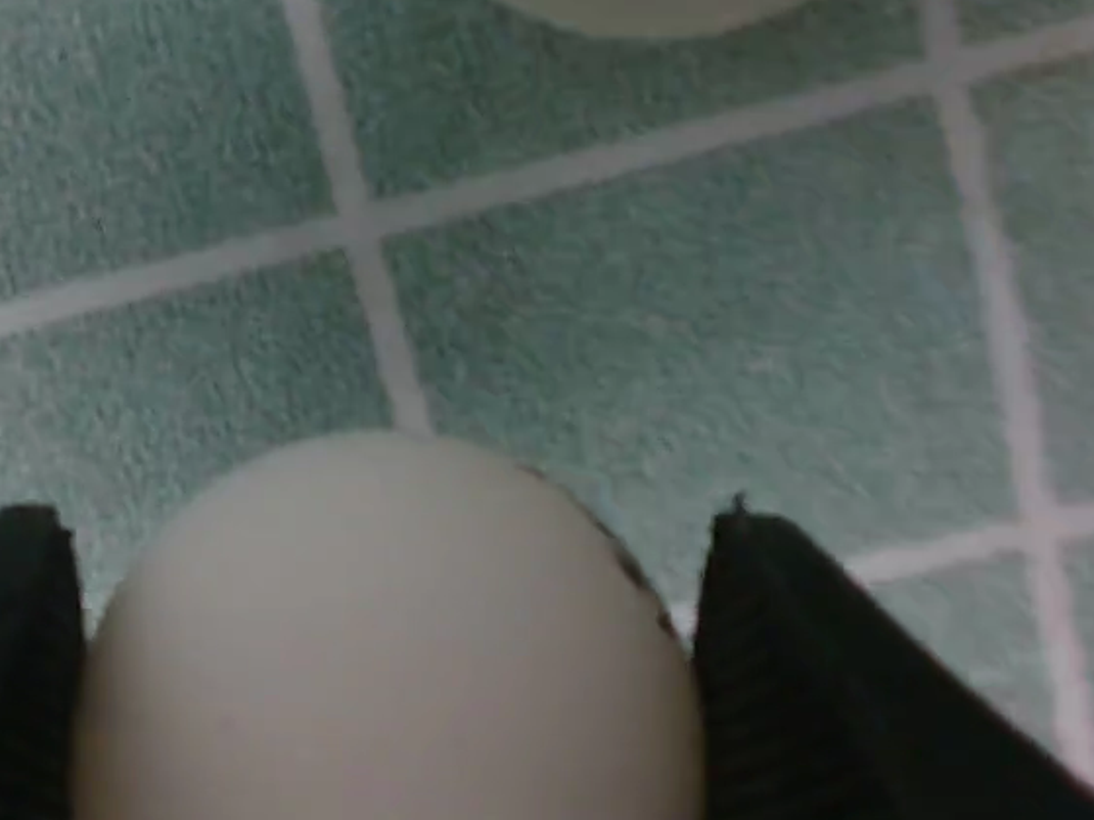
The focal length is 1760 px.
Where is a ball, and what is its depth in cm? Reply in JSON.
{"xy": [390, 697], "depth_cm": 9.5}
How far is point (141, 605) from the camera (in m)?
0.11
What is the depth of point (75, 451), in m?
0.14
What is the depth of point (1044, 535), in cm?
14.3
